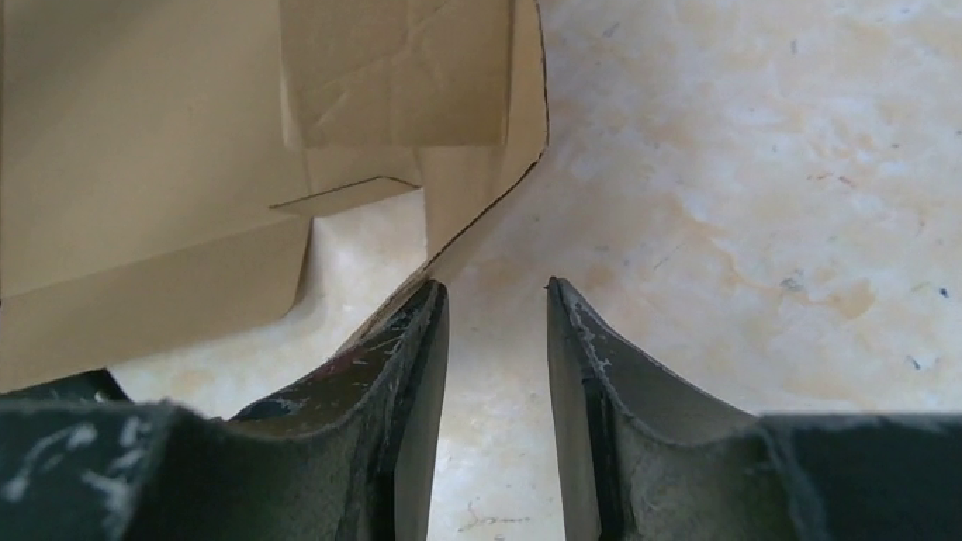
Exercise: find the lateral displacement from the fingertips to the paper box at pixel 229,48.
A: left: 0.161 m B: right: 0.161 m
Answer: A: left: 0.161 m
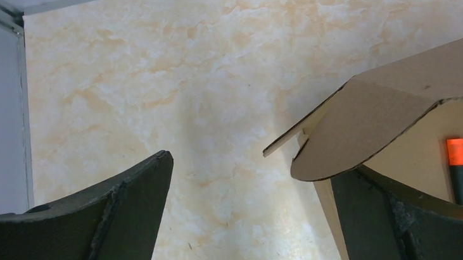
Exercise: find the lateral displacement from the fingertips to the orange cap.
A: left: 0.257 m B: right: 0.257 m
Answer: B: right: 0.257 m
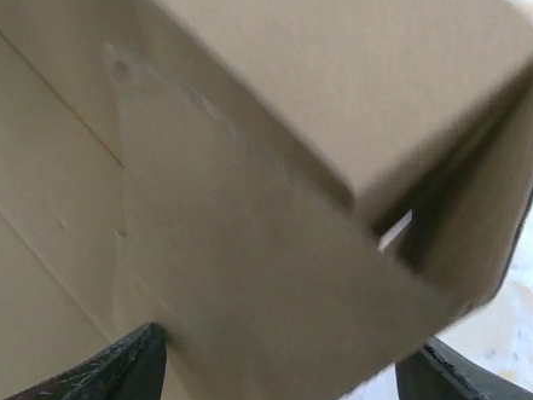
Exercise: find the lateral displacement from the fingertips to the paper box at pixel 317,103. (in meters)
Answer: Right: 0.008 m.
